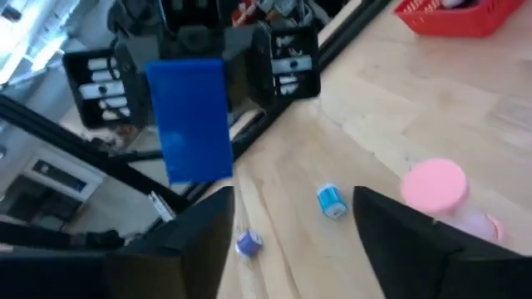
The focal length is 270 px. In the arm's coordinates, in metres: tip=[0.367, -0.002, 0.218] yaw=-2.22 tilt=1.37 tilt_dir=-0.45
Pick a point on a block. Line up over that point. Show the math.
Block: pixel (193, 119)
Spot straight below the gripper: below the picture
Offset right in the picture: about -0.024 m
Offset up in the picture: about 0.040 m
Picture right, in the arm's axes = (cos(yaw), sin(yaw)) = (cos(-2.22), sin(-2.22)) = (-0.605, -0.797)
Picture up, in the arm's axes = (-sin(yaw), cos(yaw)) = (0.797, -0.605)
Move = offset right * picture right + offset up * picture up = -0.024 * (-0.605, -0.797) + 0.040 * (0.797, -0.605) = (0.046, -0.005) m
Target = tip + move = (0.367, -0.002) + (0.046, -0.005) = (0.413, -0.007) m
Length of the move = sqrt(0.046^2 + (-0.005)^2) = 0.046 m
Lined up before moving (within 0.02 m)? 0.046 >= 0.02, so no
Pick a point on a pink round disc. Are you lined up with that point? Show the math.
Pink round disc: pixel (433, 184)
Spot straight below the gripper: below the picture
Offset right in the picture: about 0.038 m
Offset up in the picture: about 0.064 m
Picture right, in the arm's axes = (cos(yaw), sin(yaw)) = (cos(-2.22), sin(-2.22)) = (-0.605, -0.797)
Picture up, in the arm's axes = (-sin(yaw), cos(yaw)) = (0.797, -0.605)
Move = offset right * picture right + offset up * picture up = 0.038 * (-0.605, -0.797) + 0.064 * (0.797, -0.605) = (0.028, -0.069) m
Target = tip + move = (0.367, -0.002) + (0.028, -0.069) = (0.395, -0.071) m
Length of the move = sqrt(0.028^2 + (-0.069)^2) = 0.074 m
Lined up (within 0.02 m)? 0.074 >= 0.02, so no
